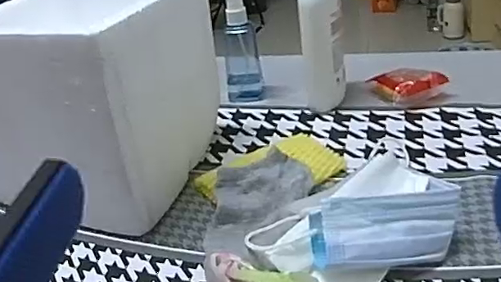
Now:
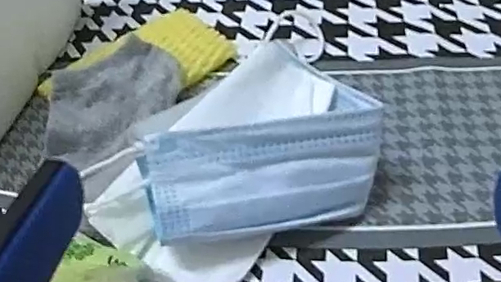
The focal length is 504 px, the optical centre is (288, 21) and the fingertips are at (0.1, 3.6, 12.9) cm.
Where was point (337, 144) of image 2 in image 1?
[434, 211]
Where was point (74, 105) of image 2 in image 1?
[234, 192]
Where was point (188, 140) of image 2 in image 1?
[347, 203]
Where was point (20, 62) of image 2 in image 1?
[182, 161]
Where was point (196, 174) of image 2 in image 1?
[350, 224]
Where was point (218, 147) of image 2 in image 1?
[364, 208]
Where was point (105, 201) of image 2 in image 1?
[281, 244]
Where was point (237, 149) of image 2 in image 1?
[375, 211]
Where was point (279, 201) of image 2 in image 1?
[399, 243]
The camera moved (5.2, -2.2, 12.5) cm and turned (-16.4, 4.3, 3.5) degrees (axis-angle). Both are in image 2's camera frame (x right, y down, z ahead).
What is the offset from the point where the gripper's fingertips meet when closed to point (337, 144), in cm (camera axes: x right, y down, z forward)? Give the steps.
Match in image 1: (434, 211)
Lens distortion: too large to triangulate
Depth ≈ 19.0 cm
Right of the camera ≈ 1.9 cm
Down from the camera ≈ 4.8 cm
Offset = (right, down, depth) − fingertips = (1.9, 4.8, 19.0) − (0.1, 3.6, 12.9) = (1.8, 1.2, 6.1) cm
Would the fingertips close on that exact spot? no
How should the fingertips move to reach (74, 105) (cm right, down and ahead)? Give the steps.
Match in image 1: (234, 192)
Lens distortion: too large to triangulate
Depth ≈ 25.3 cm
Right of the camera ≈ -11.6 cm
Down from the camera ≈ 4.5 cm
Offset = (right, down, depth) − fingertips = (-11.6, 4.5, 25.3) − (0.1, 3.6, 12.9) = (-11.7, 0.9, 12.4) cm
Would the fingertips close on that exact spot? no
